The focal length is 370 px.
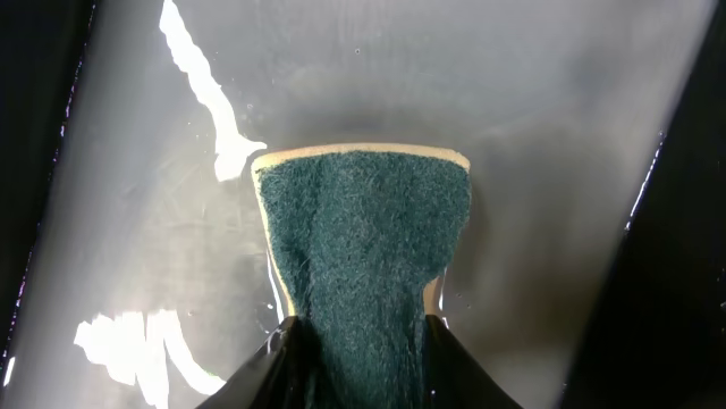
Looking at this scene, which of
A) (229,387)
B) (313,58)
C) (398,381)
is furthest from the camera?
(313,58)

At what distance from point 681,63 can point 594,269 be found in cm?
6.6

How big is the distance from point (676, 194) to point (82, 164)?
0.172m

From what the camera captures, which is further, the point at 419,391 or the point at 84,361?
the point at 84,361

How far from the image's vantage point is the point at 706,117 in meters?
0.100

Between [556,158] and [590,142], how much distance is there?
0.011 metres

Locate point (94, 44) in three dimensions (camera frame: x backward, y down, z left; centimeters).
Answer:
(-10.6, -4.7, 7.9)

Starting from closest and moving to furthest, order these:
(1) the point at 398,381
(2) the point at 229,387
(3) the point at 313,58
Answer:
1. (2) the point at 229,387
2. (1) the point at 398,381
3. (3) the point at 313,58

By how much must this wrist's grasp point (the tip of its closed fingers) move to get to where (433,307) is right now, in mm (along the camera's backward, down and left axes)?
(-16, -3, -22)

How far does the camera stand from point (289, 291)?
9.0 centimetres

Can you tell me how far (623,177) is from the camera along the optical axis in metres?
0.110

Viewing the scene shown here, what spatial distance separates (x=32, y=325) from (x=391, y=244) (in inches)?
4.60

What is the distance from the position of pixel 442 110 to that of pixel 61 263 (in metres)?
0.125

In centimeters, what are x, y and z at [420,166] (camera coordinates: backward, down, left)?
(-8.4, -0.9, -1.3)

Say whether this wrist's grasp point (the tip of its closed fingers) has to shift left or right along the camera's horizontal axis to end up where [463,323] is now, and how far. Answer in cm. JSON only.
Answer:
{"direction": "right", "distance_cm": 3.2}

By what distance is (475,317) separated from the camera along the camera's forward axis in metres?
0.114

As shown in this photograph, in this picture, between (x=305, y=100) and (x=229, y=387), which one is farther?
(x=305, y=100)

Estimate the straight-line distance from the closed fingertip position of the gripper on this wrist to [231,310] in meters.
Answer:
0.045

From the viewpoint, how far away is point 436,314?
115 millimetres

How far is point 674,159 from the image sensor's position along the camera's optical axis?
4.11 inches

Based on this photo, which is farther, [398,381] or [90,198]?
[90,198]

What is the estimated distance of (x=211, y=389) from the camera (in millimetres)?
117

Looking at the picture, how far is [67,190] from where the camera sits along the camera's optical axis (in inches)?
4.35

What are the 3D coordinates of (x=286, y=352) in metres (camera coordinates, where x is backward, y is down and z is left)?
(-0.077, 0.031, 0.016)

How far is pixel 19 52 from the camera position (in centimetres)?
9.1

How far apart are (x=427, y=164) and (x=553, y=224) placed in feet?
0.174

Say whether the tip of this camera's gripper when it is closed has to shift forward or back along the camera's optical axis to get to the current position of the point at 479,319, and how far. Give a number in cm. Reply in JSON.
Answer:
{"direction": "forward", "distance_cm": 1.9}
